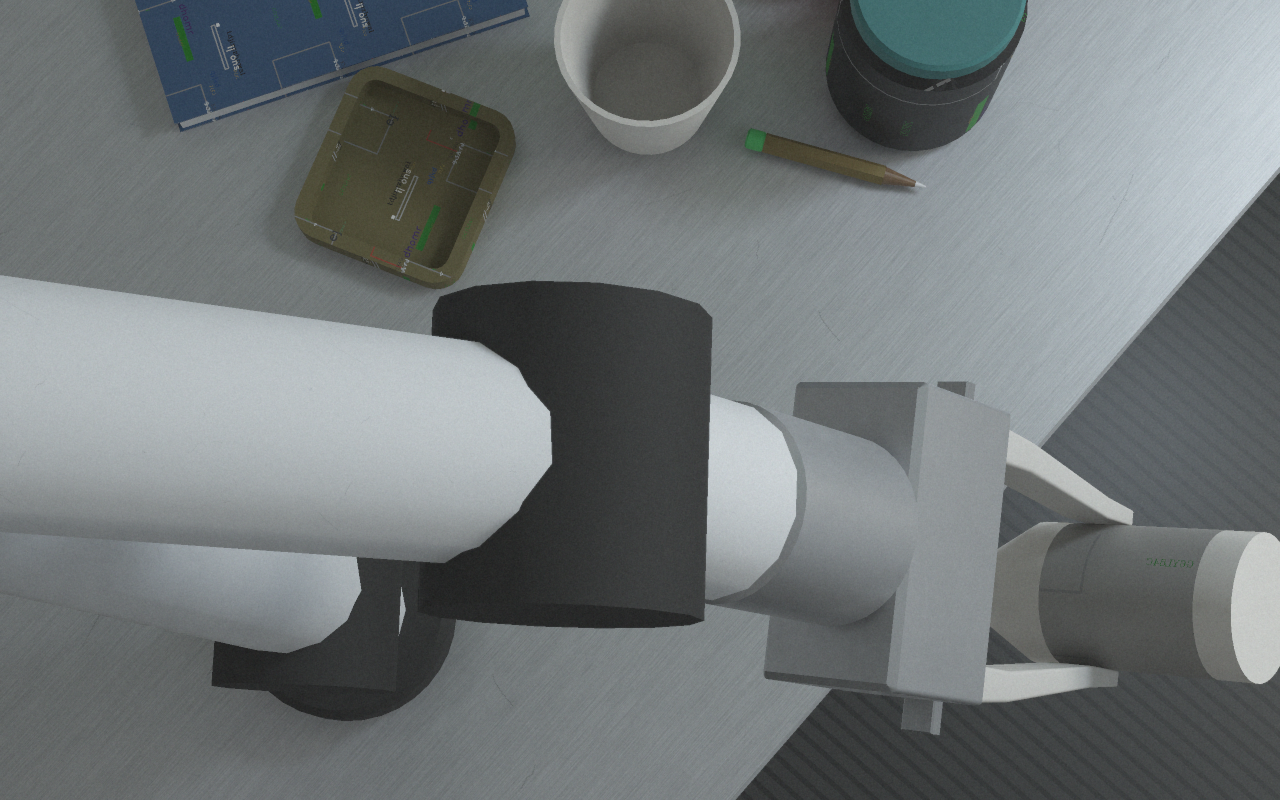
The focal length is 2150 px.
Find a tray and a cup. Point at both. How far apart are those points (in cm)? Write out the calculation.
Tray: pixel (405, 177), depth: about 109.8 cm
Cup: pixel (647, 65), depth: about 110.6 cm
Offset across the image: about 13.7 cm
Depth offset = 110.6 - 109.8 = 0.8 cm
Straight-line distance = sqrt(offset across the image^2 + depth offset^2) = sqrt(13.7^2 + 0.8^2) = 13.7 cm
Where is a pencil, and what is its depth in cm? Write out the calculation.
Position in the image: (826, 159)
Edges: (746, 137), (925, 186)
Apparent span = sqrt((925 - 746)^2 + (186 - 137)^2) = 186 px
Physical span: about 9.5 cm
Depth = focal length * physical span / apparent span = 2150 * 9.5 / 186 = 109.8 cm
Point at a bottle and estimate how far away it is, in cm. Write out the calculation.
Position in the image: (1142, 599)
Edges: (1133, 671), (1142, 526)
Apparent span = sqrt((1142 - 1133)^2 + (671 - 526)^2) = 145 px
Physical span: about 5.6 cm
Depth = focal length * physical span / apparent span = 2150 * 5.6 / 145 = 83.0 cm
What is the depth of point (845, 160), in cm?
109.0
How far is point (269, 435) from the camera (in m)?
0.516
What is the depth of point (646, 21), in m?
1.088
